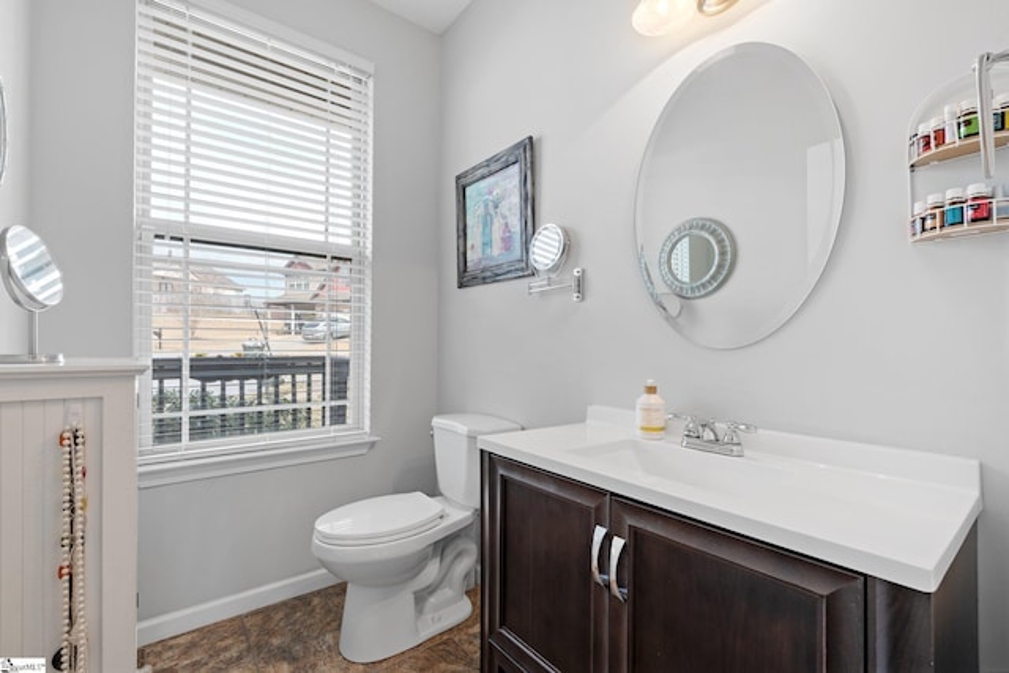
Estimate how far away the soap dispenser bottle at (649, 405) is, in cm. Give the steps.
Opposite edges: (651, 379), (651, 438)
Actual span ≈ 17.0 cm
Apparent span = 438 − 379 = 59 px
Focal length ≈ 460 px
Distance = focal length × actual span / apparent span = 460 × 17.0 / 59 = 132.5 cm
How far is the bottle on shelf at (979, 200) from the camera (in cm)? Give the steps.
Opposite edges: (979, 182), (979, 221)
Actual span ≈ 7.1 cm
Apparent span = 221 − 182 = 39 px
Distance = focal length × actual span / apparent span = 460 × 7.1 / 39 = 83.7 cm
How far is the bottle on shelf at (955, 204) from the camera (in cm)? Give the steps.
Opposite edges: (955, 187), (953, 225)
Actual span ≈ 7.1 cm
Apparent span = √((955 − 953)² + (225 − 187)²) = 38 px
Distance = focal length × actual span / apparent span = 460 × 7.1 / 38 = 85.9 cm
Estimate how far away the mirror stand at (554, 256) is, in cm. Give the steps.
Opposite edges: (544, 224), (581, 301)
Actual span ≈ 32.3 cm
Apparent span = √((581 − 544)² + (301 − 224)²) = 85 px
Distance = focal length × actual span / apparent span = 460 × 32.3 / 85 = 174.8 cm
